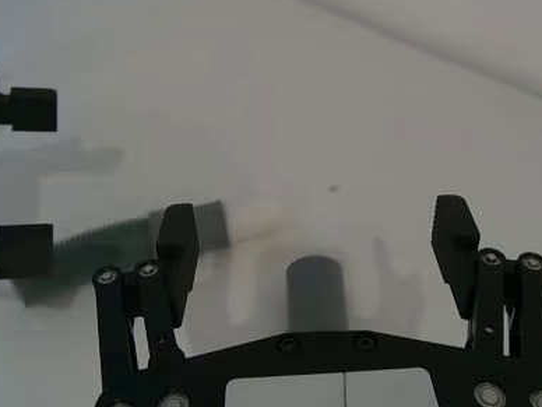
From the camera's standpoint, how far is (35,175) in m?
0.32

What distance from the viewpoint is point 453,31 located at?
0.39 metres

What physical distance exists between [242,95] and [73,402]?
208 millimetres

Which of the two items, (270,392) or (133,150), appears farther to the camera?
(133,150)

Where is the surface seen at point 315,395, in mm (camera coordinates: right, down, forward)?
(9, 37, 109)

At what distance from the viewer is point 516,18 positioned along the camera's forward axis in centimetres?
35.0

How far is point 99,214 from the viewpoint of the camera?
305 mm

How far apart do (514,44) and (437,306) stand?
0.20 meters

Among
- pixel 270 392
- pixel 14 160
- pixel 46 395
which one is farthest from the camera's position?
pixel 14 160

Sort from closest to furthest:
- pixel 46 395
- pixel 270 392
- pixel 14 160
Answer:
pixel 270 392 → pixel 46 395 → pixel 14 160

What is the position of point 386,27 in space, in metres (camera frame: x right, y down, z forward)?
(0.093, -0.142, 0.428)

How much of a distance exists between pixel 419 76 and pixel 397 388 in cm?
30.6

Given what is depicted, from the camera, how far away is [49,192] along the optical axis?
0.31 metres

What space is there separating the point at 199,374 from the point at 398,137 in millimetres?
253

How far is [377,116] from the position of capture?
351 millimetres

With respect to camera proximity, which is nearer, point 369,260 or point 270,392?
point 270,392

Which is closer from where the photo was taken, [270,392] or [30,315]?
[270,392]

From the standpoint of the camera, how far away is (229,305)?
275mm

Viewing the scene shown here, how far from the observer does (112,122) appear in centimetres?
34.9

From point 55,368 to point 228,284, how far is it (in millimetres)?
85

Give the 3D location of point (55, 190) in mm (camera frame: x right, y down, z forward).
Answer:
(-121, -8, 314)

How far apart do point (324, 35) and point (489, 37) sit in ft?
0.39

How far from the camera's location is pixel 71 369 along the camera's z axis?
249mm
